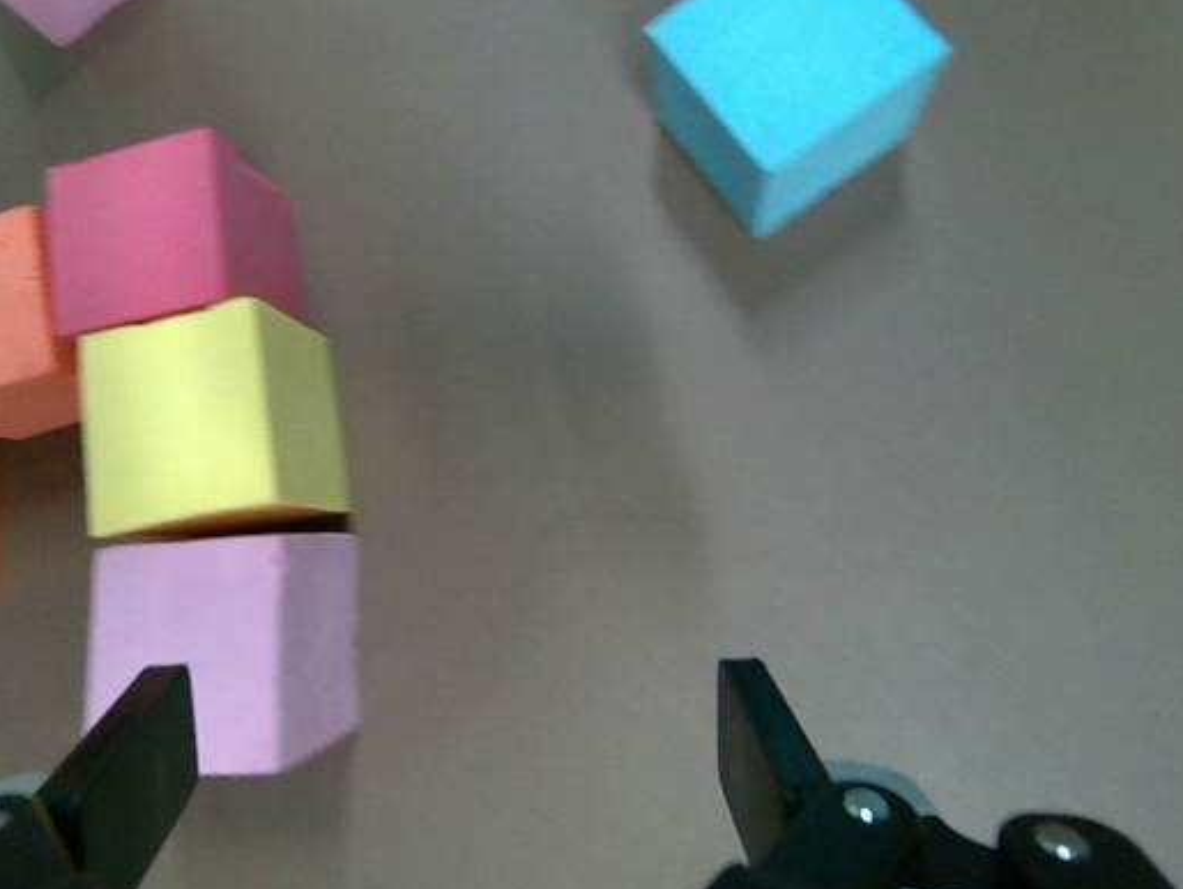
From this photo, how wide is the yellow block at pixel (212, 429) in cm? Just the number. 8.0
